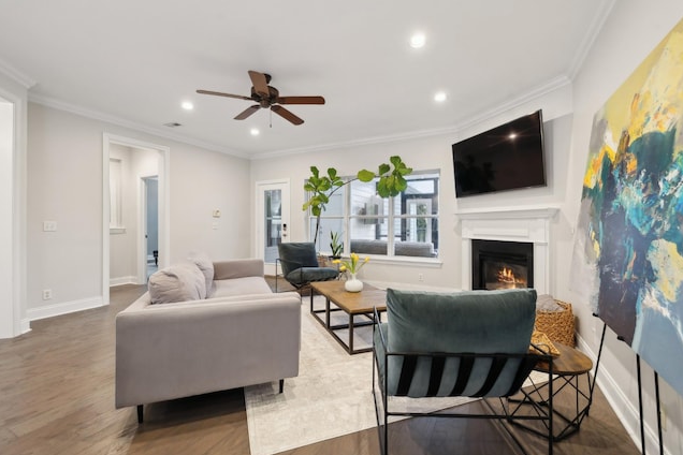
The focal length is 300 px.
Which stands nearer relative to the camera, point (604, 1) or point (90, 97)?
point (604, 1)

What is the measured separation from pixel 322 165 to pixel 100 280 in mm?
4005

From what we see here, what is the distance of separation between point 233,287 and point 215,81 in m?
2.28

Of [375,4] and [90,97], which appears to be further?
[90,97]

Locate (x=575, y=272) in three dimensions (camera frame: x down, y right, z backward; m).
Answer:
(0.31, 1.61, -2.05)

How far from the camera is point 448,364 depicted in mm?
1411

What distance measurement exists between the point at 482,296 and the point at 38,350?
3823 mm

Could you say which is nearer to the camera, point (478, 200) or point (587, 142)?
point (587, 142)

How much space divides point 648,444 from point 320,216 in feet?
16.7

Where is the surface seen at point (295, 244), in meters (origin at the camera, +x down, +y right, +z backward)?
(0.27, -0.75, -4.89)

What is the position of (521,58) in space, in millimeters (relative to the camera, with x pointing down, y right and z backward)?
(-1608, 1710, -2828)

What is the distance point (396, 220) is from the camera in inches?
214

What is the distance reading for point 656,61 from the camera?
126 centimetres

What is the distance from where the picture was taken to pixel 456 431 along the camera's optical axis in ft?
5.64

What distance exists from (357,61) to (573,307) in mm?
3169

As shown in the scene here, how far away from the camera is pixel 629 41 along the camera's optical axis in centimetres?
185

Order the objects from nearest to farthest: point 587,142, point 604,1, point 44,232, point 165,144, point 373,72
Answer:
point 604,1 → point 587,142 → point 373,72 → point 44,232 → point 165,144

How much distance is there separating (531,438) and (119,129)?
5.81 m

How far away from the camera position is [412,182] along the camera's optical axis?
5.27m

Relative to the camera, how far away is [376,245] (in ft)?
18.4

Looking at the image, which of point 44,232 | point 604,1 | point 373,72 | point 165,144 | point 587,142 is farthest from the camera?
point 165,144

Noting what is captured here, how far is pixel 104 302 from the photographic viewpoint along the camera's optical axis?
423 cm

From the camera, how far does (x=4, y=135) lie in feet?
9.98
